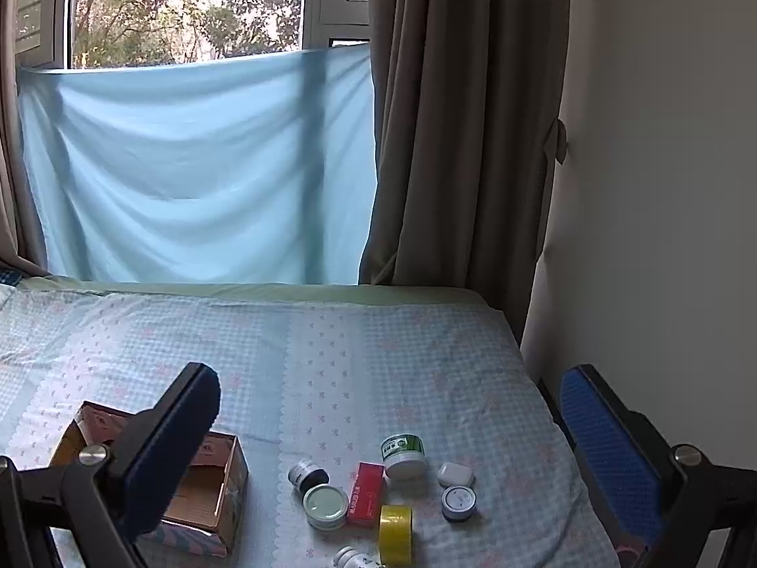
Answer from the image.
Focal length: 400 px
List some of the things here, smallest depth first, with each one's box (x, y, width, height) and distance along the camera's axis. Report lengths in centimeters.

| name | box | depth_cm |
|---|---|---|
| yellow tape roll | [378, 505, 35, 62] | 43.4 |
| open cardboard box | [51, 401, 197, 156] | 48.9 |
| red box | [346, 462, 38, 65] | 51.3 |
| small round container | [303, 484, 46, 48] | 51.3 |
| small round container | [442, 486, 34, 36] | 52.2 |
| small round container | [287, 459, 43, 37] | 54.6 |
| small round container | [381, 434, 46, 46] | 57.5 |
| light blue cloth | [18, 44, 358, 240] | 114.9 |

